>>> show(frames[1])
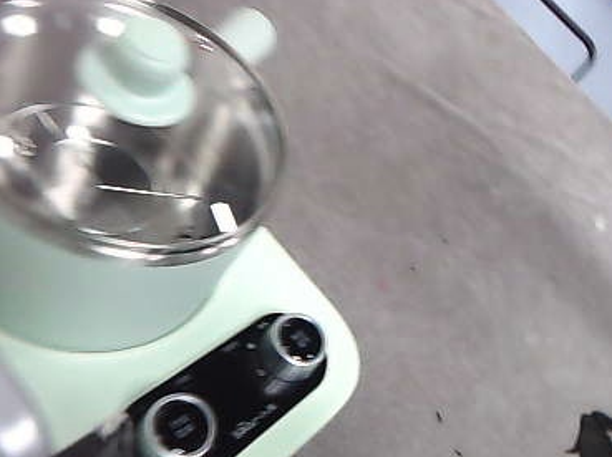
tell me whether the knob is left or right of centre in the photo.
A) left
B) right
A
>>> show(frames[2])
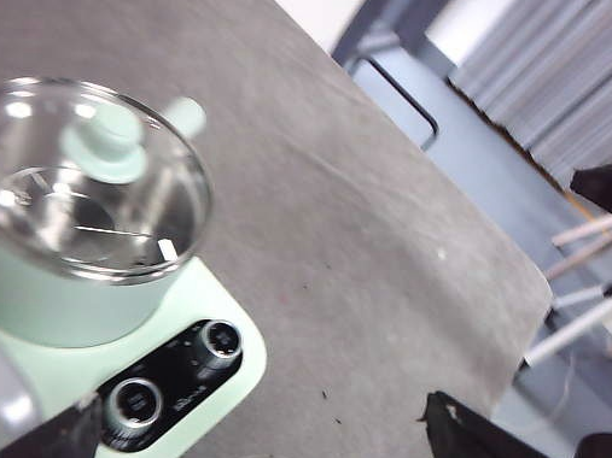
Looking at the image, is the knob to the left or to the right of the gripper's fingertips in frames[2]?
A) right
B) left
B
